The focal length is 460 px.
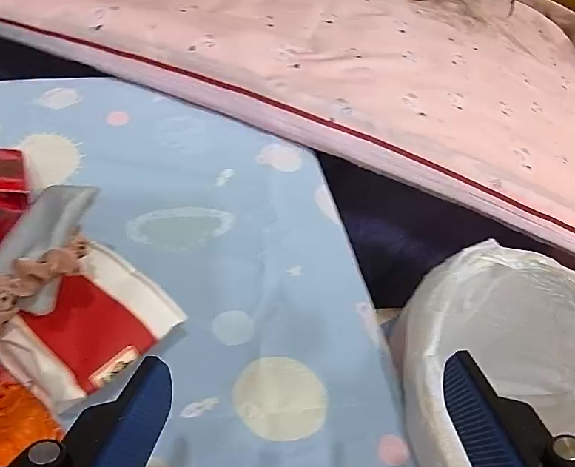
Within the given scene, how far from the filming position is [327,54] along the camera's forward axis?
43.5 cm

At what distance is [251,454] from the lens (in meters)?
0.22

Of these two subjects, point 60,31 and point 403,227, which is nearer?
point 60,31

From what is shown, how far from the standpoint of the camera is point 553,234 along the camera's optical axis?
0.37 metres

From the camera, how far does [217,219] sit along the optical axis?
31.3 centimetres

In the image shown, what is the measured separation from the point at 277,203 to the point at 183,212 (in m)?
0.07

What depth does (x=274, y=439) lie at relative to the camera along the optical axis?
0.741 feet

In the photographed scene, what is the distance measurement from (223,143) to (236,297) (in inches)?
5.71

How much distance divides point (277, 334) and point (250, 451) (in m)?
0.07

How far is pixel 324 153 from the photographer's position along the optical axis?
38.8 centimetres

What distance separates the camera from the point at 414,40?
52.3cm

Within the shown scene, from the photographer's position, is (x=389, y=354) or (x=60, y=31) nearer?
(x=389, y=354)

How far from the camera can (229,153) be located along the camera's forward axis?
35.8 centimetres

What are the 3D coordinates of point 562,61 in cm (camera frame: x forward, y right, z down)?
(66.0, 48.4, -30.8)

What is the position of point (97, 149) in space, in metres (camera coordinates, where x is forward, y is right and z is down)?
(0.330, -0.149, -0.066)

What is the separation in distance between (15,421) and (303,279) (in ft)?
0.64

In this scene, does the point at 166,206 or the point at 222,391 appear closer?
the point at 222,391

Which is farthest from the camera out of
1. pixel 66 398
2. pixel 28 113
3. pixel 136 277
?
pixel 28 113

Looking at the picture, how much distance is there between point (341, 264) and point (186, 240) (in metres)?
0.11

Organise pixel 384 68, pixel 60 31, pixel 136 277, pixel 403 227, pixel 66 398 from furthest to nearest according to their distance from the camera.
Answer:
pixel 403 227 > pixel 384 68 > pixel 60 31 > pixel 136 277 > pixel 66 398

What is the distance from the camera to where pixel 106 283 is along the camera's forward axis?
0.758 ft

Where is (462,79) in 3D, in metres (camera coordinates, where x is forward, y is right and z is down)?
(0.486, 0.204, -0.181)

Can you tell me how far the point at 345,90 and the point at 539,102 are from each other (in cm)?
31.2
